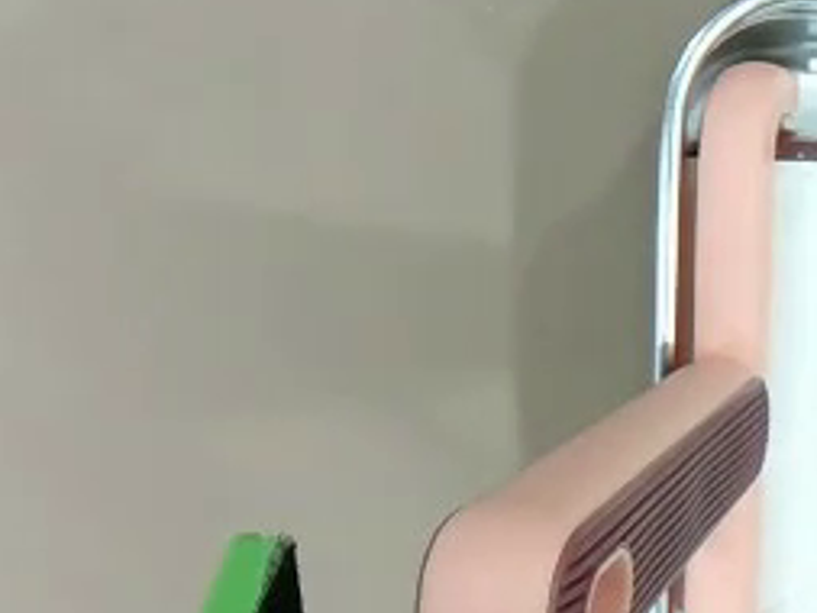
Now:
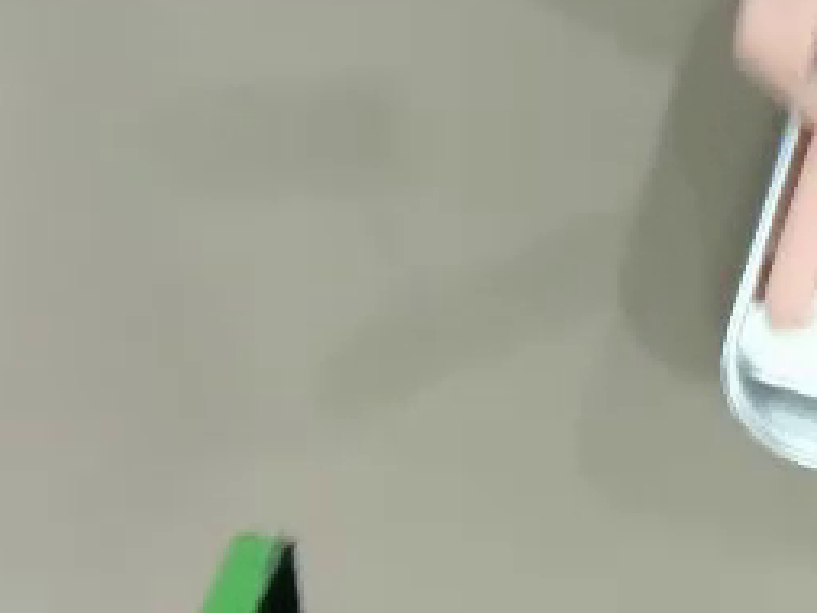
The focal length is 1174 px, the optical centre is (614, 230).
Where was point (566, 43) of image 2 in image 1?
[368, 378]
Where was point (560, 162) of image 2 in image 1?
[408, 523]
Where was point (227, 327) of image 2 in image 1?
out of view
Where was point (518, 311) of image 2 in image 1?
out of view
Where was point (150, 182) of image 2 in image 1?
out of view
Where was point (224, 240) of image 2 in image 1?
out of view
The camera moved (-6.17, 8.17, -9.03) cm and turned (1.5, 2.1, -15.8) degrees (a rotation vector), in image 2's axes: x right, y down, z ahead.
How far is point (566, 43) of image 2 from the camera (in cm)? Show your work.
In image 1: (368, 378)
Lens distortion: small
Corrected for the turn = (368, 378) rotated by (-1.5, -2.1, 15.8) degrees = (287, 331)
Shift in y = 331 − 43 = 288 px
Pixels from centre = 331 − 230 = 101 px
Depth = (focal length × move down − pixels from centre × move ahead) ÷ shift = (1174 × 8.17 − 101 × (-9.03)) ÷ 288 = (9591.58 − (-912.03)) ÷ 288 = 10503.61 ÷ 288 = 36.5 cm
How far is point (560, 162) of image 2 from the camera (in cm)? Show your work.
In image 1: (408, 523)
Lens distortion: too large to triangulate
Depth ≈ 36.3 cm
